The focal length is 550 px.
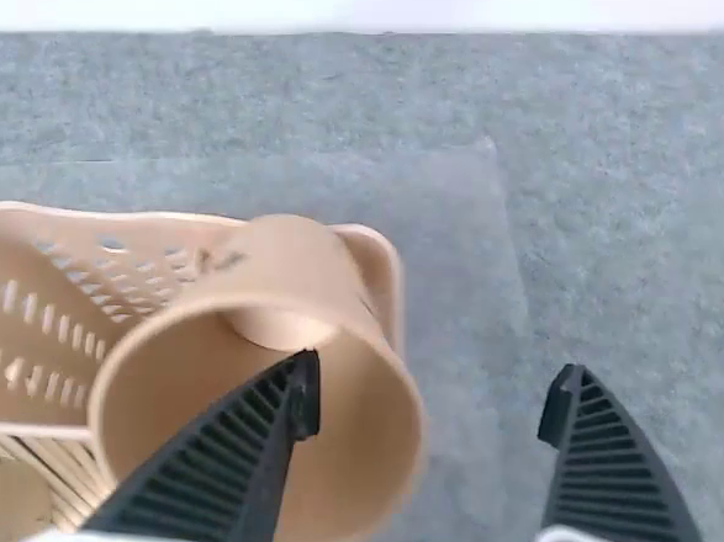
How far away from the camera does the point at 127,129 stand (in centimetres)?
40.0

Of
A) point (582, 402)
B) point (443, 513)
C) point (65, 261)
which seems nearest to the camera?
point (582, 402)

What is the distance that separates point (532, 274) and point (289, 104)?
22.2 centimetres

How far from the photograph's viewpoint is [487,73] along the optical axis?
466 mm

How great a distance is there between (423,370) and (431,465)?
0.06 metres

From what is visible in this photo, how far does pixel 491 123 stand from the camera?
1.459ft

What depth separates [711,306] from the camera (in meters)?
0.40

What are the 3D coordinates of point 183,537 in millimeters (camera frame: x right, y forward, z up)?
(-25, 79, -38)

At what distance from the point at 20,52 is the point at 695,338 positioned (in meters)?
0.53

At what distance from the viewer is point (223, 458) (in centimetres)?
9.4

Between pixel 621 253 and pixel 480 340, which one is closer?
pixel 480 340

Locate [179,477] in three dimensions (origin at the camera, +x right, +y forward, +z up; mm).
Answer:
(-29, 90, -33)

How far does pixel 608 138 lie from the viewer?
453 millimetres

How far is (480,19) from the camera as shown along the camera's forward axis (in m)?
0.45

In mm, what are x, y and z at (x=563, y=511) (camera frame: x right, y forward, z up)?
(30, 84, -36)

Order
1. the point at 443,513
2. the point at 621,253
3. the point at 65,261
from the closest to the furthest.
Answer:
the point at 65,261, the point at 443,513, the point at 621,253

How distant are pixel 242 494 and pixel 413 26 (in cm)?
43.0

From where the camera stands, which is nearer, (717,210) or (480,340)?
(480,340)

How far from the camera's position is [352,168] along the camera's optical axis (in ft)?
1.35

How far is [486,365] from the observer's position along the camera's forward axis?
36.3 cm

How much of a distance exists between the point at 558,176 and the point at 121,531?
1.357 ft

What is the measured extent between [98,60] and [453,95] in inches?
10.78

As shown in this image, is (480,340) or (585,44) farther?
(585,44)
